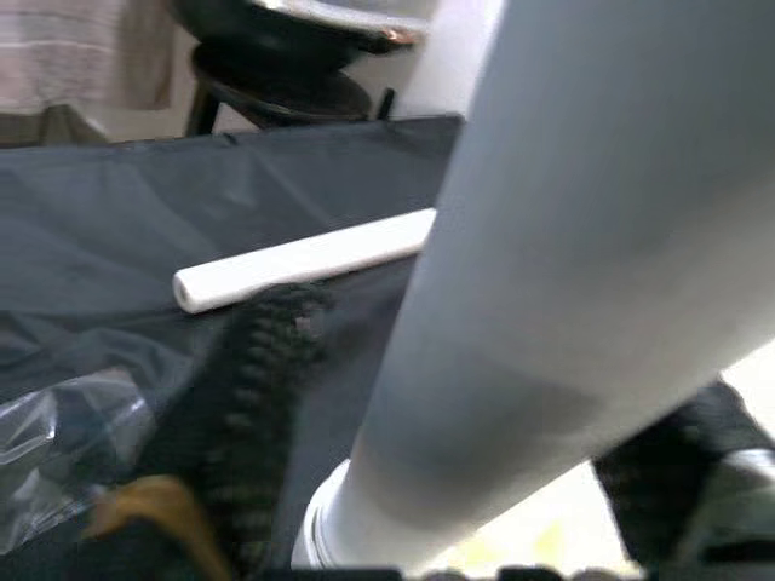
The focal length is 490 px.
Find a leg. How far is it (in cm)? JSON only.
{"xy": [544, 268], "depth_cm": 5.7}
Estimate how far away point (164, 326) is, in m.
0.279
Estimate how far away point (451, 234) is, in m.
0.067
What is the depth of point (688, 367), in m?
0.063
